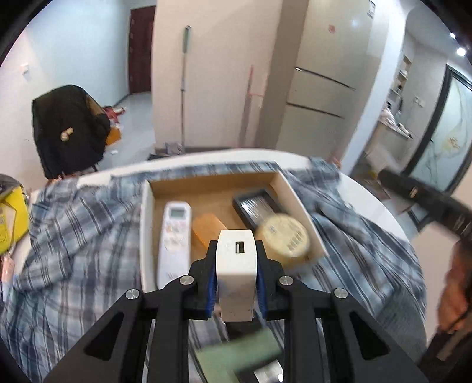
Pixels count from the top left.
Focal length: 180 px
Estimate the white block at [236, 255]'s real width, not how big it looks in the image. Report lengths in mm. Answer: 20 millimetres.
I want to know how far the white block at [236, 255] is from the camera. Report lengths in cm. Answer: 9.1 centimetres.
